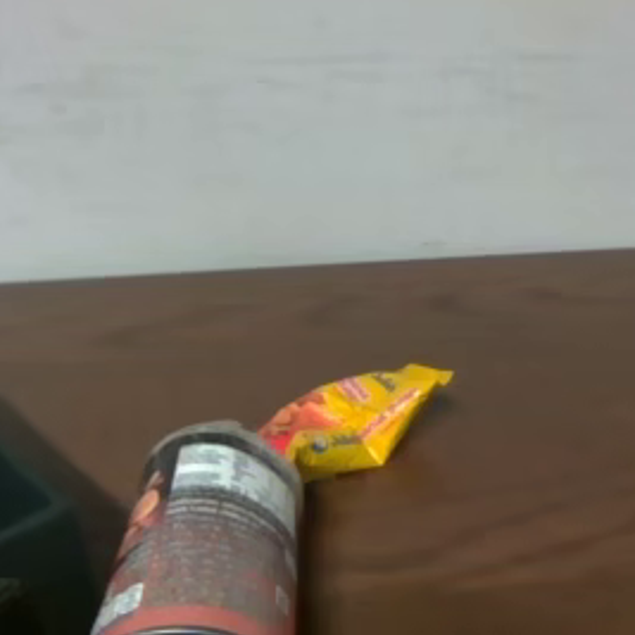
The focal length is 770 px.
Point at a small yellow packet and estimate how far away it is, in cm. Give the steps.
Pixel: (338, 429)
Edges: (349, 380), (371, 467)
Size in the image = sqrt((371 - 349)^2 + (467 - 380)^2) = 90 px
Physical size: about 4.7 cm
Depth = focal length * physical size / size in the image = 770 * 4.7 / 90 = 40.2 cm
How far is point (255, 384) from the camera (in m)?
0.459
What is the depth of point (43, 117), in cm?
53.3
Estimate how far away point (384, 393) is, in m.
0.395
